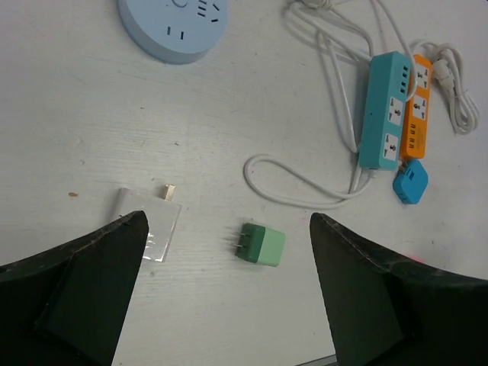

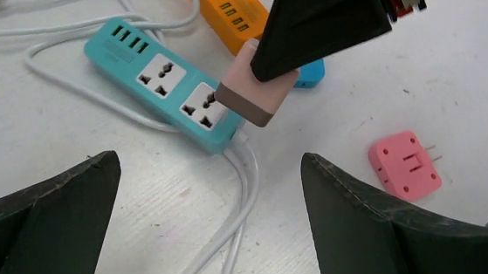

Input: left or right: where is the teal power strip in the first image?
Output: right
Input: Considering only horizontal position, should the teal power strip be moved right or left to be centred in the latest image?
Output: right
